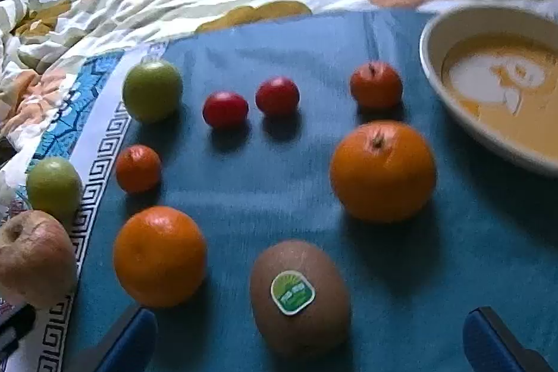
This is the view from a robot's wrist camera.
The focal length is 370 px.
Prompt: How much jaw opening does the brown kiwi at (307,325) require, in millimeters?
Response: Around 47 millimeters across.

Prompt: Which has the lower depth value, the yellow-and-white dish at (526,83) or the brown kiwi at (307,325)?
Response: It looks like the brown kiwi is nearer.

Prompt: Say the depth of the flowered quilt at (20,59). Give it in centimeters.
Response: It's 74.9 centimeters away.

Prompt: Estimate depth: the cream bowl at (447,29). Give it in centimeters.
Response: I'd say 27.2 centimeters.

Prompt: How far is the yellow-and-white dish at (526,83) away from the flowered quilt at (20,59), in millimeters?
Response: Just about 1176 millimeters.

